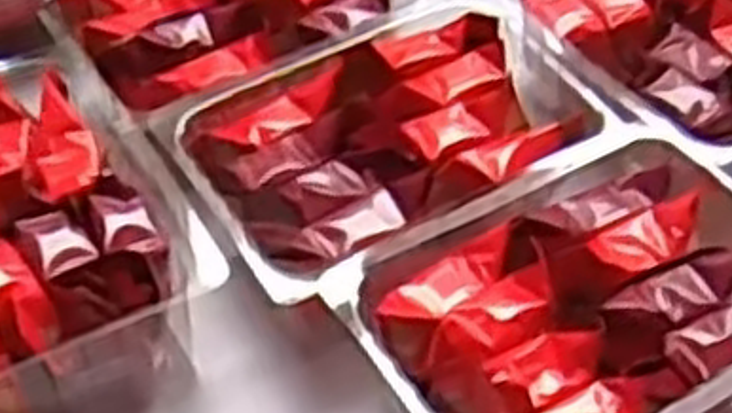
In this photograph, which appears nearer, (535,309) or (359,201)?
(535,309)

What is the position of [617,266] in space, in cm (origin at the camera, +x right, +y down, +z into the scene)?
(6.8, 1.6, 35.5)

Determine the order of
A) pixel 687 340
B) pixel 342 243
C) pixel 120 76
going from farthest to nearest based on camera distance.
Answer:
1. pixel 120 76
2. pixel 342 243
3. pixel 687 340

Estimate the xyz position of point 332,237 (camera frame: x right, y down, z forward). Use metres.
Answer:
(-0.009, 0.009, 0.375)

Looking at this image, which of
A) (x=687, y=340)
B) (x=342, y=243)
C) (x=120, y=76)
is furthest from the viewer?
(x=120, y=76)

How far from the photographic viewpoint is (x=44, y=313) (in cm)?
36.7

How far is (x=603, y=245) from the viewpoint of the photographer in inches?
14.19

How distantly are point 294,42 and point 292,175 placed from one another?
0.063 metres

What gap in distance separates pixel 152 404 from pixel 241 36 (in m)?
0.119

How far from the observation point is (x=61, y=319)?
0.371 m

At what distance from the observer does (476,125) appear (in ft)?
1.304

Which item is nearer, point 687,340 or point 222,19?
point 687,340

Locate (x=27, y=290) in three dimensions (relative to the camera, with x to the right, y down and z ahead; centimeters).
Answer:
(-9.1, 2.3, 36.3)

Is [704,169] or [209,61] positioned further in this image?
[209,61]

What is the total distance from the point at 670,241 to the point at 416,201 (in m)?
0.072

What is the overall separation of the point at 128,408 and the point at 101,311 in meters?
0.032

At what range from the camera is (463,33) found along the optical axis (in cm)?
42.0

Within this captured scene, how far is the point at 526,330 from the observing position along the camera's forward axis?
346 millimetres

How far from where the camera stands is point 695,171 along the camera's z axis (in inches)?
14.97

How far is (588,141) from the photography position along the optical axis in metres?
0.391

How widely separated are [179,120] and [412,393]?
0.124 m

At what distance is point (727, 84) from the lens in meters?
0.402

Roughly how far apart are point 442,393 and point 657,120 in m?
0.114
